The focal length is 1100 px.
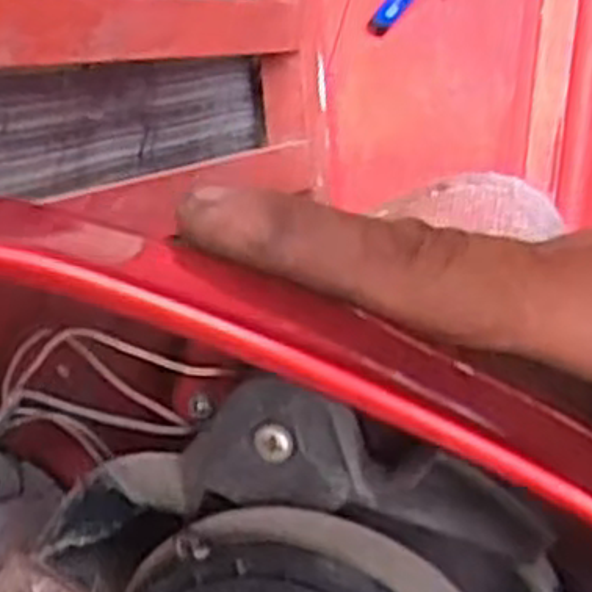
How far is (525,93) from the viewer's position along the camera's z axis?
48.81 inches

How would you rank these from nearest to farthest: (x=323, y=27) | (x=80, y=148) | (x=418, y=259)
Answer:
1. (x=418, y=259)
2. (x=80, y=148)
3. (x=323, y=27)

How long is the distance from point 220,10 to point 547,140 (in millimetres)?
450

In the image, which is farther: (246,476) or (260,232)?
(246,476)

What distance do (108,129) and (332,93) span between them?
0.311m

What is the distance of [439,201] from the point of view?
3.028ft

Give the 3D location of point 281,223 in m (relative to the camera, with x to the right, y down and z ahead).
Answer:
(-0.003, -0.013, 0.203)

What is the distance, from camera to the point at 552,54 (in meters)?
1.236

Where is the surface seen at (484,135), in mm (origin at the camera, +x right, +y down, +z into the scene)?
(210, -180, 1242)

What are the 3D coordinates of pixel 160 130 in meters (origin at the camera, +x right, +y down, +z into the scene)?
(-0.133, -0.162, 1.068)

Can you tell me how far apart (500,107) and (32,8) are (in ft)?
2.122

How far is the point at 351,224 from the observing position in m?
0.201

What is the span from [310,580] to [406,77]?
1.057m

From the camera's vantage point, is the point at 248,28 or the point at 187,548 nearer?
the point at 187,548

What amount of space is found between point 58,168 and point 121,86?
11.6 cm

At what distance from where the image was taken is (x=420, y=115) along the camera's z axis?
1227mm

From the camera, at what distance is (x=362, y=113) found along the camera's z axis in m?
1.217

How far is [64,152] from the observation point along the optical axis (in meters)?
0.933

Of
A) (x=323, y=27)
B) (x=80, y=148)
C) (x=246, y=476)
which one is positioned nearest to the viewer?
(x=246, y=476)

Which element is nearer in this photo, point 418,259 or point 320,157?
point 418,259

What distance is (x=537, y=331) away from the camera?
0.201m

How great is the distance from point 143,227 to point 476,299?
0.701m

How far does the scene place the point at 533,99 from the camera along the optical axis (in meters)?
1.246
